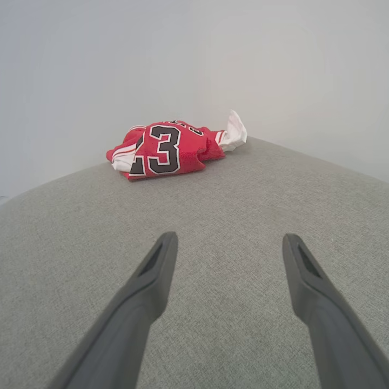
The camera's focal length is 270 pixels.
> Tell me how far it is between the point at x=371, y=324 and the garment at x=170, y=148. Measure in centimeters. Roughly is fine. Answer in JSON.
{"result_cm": 31}
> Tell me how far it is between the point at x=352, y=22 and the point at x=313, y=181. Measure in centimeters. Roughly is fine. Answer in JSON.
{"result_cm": 34}
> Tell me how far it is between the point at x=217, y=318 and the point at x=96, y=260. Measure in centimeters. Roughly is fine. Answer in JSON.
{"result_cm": 15}
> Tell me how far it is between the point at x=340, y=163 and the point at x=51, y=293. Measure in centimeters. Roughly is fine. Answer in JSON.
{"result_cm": 59}
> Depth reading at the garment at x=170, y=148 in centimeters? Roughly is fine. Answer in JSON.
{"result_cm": 38}
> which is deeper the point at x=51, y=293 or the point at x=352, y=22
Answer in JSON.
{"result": "point at x=352, y=22"}
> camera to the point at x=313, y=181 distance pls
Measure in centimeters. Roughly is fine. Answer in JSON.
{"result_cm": 35}
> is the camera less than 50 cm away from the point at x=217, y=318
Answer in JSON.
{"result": true}
